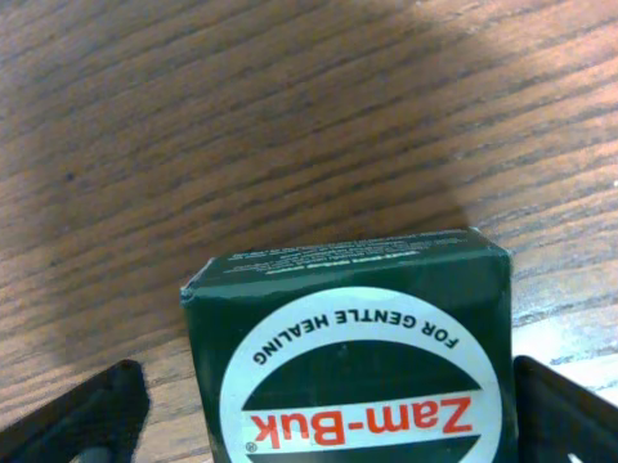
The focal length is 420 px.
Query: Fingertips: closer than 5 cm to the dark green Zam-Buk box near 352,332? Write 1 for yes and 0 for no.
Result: 1
